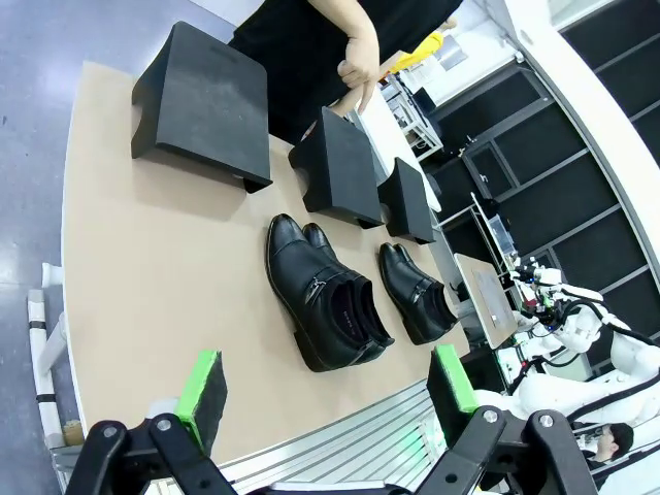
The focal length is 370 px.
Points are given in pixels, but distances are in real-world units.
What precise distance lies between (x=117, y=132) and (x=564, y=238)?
16.194 feet

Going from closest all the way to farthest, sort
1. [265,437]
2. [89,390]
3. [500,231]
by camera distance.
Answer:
[89,390], [265,437], [500,231]

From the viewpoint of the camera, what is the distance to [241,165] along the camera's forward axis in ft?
1.776

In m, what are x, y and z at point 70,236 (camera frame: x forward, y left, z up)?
(0.340, 0.281, 0.018)

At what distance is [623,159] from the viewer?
3.281 meters

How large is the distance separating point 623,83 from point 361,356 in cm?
503.1

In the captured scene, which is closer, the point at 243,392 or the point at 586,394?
the point at 243,392

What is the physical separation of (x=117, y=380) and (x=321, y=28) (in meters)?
0.809

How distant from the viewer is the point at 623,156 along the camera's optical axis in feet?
10.774

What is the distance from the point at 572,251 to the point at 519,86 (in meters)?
2.425

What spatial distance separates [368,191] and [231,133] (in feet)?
1.386

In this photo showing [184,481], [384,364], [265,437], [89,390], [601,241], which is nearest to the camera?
[184,481]

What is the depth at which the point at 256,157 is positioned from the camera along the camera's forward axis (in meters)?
0.574

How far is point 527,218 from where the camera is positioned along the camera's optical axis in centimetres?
448.1

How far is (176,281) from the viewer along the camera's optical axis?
0.437m

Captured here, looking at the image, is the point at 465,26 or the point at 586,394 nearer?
the point at 586,394

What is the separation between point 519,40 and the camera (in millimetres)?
4071

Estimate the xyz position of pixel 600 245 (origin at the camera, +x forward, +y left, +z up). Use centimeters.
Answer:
(381.1, -338.8, 9.2)

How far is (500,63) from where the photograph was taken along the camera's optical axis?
449.1 cm

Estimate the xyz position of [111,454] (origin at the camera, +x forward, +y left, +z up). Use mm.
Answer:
(82, 61, -56)

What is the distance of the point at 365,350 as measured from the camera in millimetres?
543

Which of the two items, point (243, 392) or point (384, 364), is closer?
point (243, 392)

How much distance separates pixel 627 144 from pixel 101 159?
4866 mm
